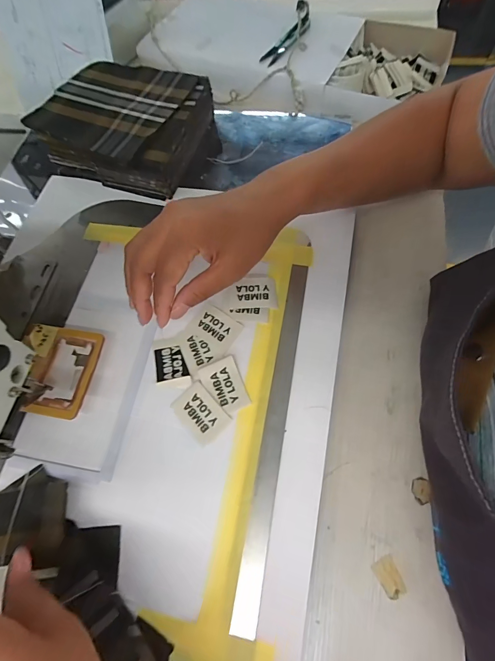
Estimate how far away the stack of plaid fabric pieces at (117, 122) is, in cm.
40.9
